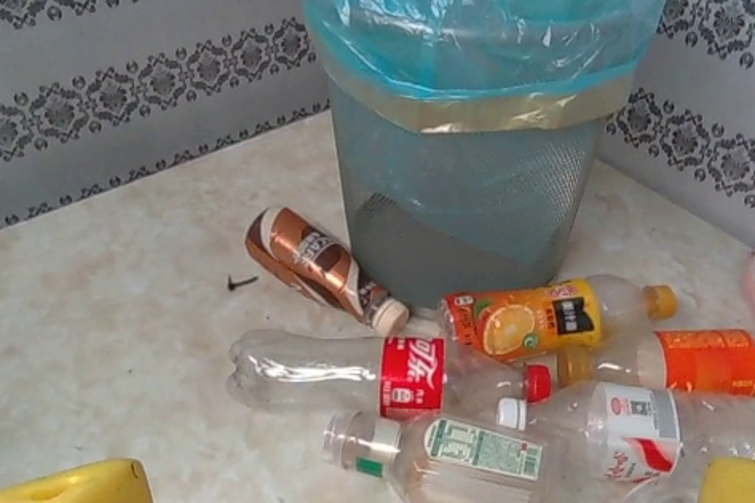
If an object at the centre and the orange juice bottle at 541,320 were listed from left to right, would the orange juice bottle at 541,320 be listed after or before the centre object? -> After
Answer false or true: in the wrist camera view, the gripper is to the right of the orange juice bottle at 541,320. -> False
